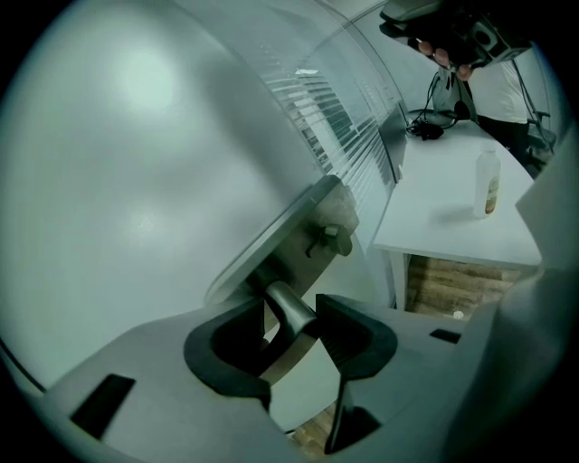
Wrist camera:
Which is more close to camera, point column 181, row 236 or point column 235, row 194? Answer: Point column 181, row 236.
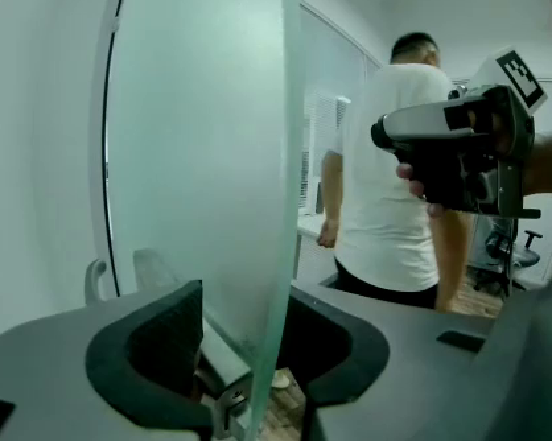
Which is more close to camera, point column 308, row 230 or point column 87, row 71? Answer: Point column 87, row 71.
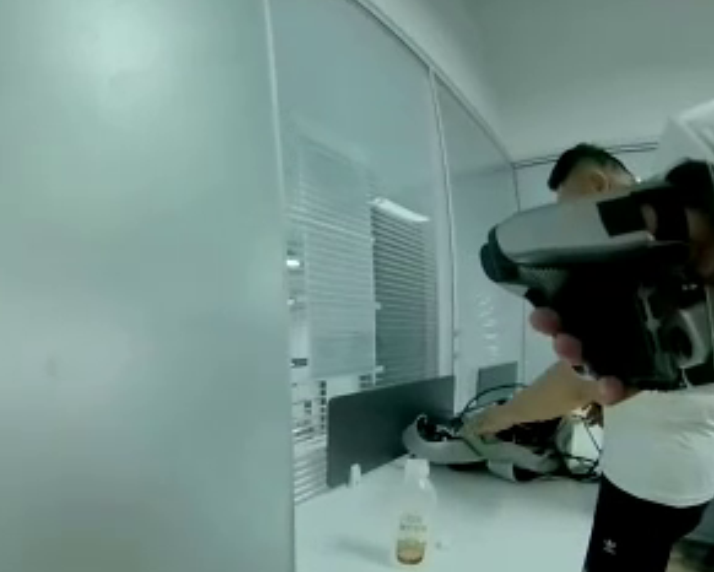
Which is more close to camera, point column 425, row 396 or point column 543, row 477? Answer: Point column 543, row 477.
